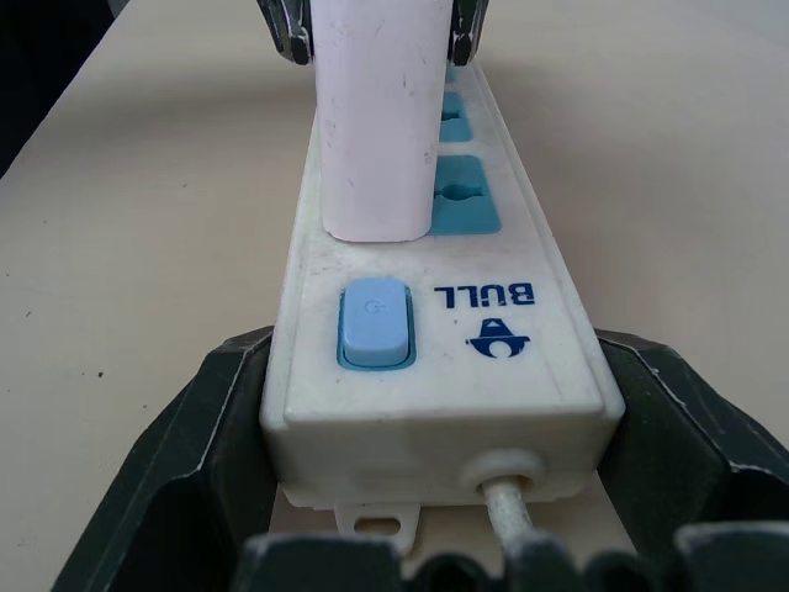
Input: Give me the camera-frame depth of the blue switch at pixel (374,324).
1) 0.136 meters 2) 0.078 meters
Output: 2)
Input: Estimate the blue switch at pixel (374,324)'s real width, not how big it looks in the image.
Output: 0.012 meters.
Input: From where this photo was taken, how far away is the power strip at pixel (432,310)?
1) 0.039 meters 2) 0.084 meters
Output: 2)
